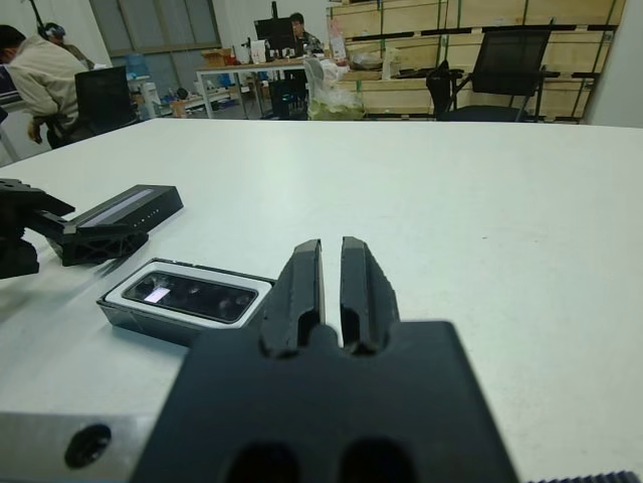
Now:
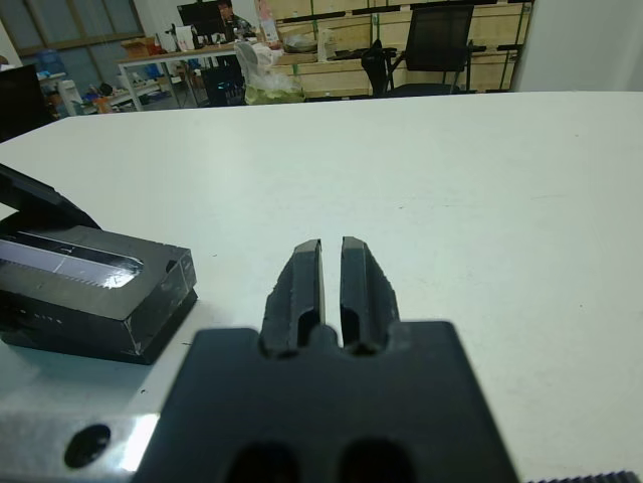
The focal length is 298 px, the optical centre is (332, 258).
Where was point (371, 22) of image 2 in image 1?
[439, 43]
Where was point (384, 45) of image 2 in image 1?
[451, 66]
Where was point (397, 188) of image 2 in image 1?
[477, 219]
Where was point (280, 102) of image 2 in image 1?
[341, 116]
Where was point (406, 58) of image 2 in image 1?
[472, 80]
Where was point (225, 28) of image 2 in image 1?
[296, 44]
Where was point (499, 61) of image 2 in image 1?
[573, 89]
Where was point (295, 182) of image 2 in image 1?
[371, 202]
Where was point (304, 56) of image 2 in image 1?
[369, 74]
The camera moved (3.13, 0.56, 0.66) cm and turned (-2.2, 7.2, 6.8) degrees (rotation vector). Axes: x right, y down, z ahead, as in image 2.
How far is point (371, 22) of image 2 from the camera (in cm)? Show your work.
In image 1: (439, 43)
Lens distortion: small
With the camera's turn undone = (439, 43) rotated by (2.2, -7.2, -6.8) degrees = (375, 23)
Parallax in x = 375 − 371 = 4 px, too small to triangulate
Depth ≈ 222.5 cm
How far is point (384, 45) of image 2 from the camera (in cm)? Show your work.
In image 1: (451, 66)
Lens distortion: small
With the camera's turn undone = (451, 66) rotated by (2.2, -7.2, -6.8) degrees = (388, 46)
Parallax in x = 388 − 384 = 4 px, too small to triangulate
Depth ≈ 223.9 cm
